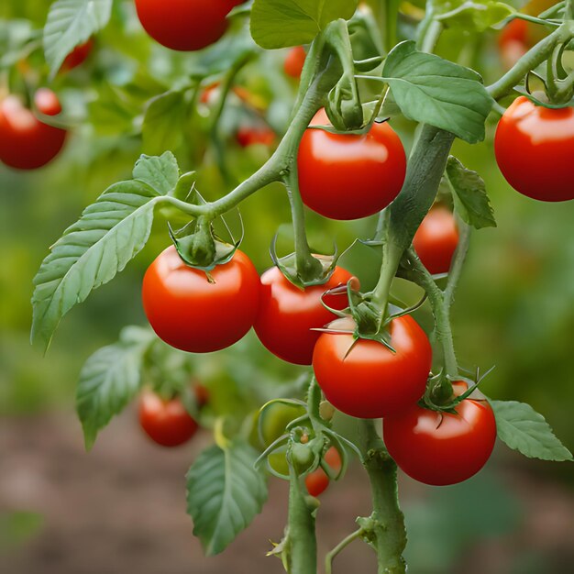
Operator: Can you estimate how wide the green foliage located at (224, 493) actually is in millimetres?
Robot: around 45 millimeters
Operator: Jaw opening for the green stem located at (382, 501) in millimetres?
Robot: around 11 millimeters
Operator: What size is the green leaf located at (98, 244) along its longest edge in millimetres?
Robot: around 96 millimeters
Operator: Depth to the green leaf located at (98, 244), please. In millimetres, please.
Robot: around 554 millimeters
Operator: What's the distance to the tomato located at (201, 302) from the camera position in millimetres?
Robot: around 580 millimeters
Operator: The tomato located at (201, 302) length in millimetres?
Robot: around 50 millimeters
